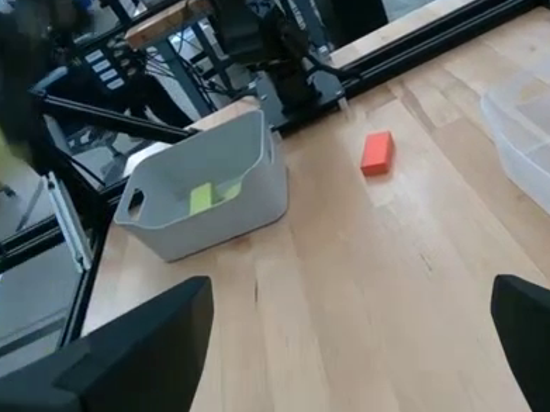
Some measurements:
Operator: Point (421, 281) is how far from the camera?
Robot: 14.9 inches
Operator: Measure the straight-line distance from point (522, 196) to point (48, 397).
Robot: 16.5 inches
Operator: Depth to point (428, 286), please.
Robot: 14.7 inches
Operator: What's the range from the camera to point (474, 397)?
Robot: 11.5 inches
